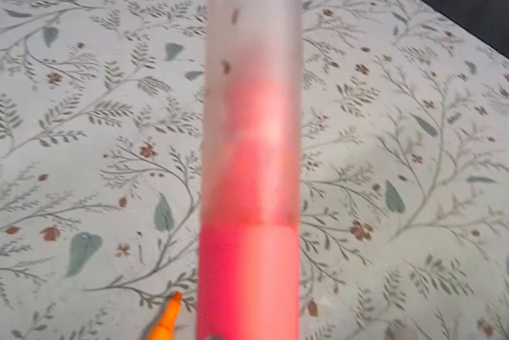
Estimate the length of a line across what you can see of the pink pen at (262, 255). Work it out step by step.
Physical size ≈ 1.4 cm
Endpoints: (200, 255), (299, 255)
Size in the image = 299 - 200 = 99 px
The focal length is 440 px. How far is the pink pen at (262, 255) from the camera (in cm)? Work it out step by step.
Depth = focal length * physical size / size in the image = 440 * 1.4 / 99 = 6.2 cm
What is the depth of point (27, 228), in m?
0.299
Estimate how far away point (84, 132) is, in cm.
36.1
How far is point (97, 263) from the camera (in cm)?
29.2
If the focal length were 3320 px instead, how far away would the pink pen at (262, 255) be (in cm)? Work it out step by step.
Depth = focal length * physical size / size in the image = 3320 * 1.4 / 99 = 46.9 cm
